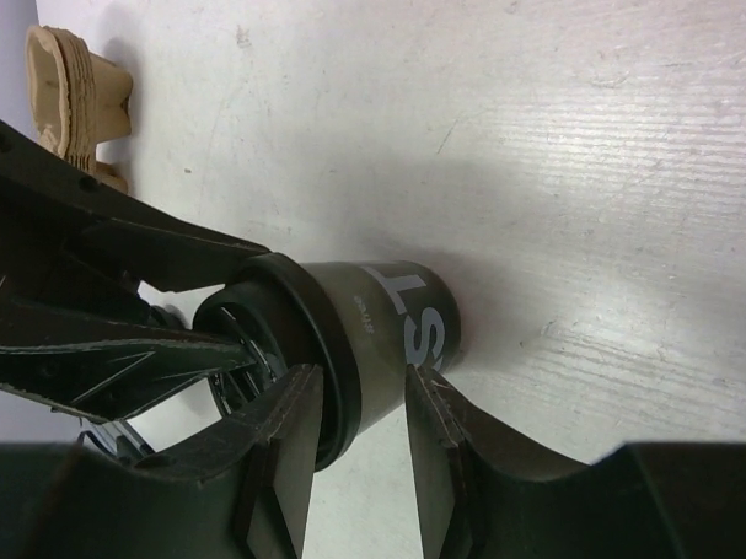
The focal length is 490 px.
The axial distance from the jaws to the brown pulp cup carrier is 32.1 centimetres.
To reach the brown pulp cup carrier, the hand has to go left.
